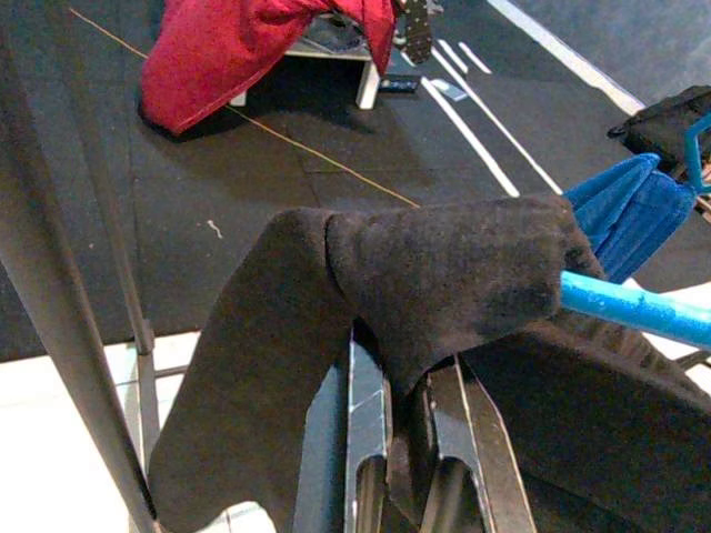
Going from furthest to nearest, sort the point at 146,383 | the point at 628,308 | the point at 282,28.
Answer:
the point at 282,28 > the point at 146,383 > the point at 628,308

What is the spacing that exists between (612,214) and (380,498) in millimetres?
372

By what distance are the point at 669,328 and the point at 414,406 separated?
0.056 m

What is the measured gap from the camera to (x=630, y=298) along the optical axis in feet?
0.292

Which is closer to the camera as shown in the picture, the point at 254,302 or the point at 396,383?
the point at 396,383

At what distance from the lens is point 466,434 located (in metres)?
0.064

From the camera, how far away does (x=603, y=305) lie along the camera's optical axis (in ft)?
0.293

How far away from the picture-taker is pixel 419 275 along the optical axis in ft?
0.242

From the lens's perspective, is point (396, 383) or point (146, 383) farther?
point (146, 383)

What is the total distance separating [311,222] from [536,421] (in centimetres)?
6.4

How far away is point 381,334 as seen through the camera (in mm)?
76

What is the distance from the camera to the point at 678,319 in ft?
0.290

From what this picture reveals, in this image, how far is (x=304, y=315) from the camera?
0.107 meters

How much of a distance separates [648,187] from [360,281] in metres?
0.351

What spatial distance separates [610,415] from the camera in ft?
0.304

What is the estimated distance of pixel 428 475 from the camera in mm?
66

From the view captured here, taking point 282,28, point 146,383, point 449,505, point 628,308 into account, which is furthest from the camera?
point 282,28

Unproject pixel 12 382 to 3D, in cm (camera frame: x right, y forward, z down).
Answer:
(-57.5, 74.5, 19.5)

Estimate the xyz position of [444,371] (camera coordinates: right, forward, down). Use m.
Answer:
(0.013, 0.073, 0.017)

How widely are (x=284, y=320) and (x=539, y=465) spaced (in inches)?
2.63

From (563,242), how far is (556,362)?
26 mm

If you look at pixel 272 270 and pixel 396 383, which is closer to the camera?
pixel 396 383

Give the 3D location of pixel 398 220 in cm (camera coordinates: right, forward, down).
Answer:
(0.7, 8.1, -0.8)
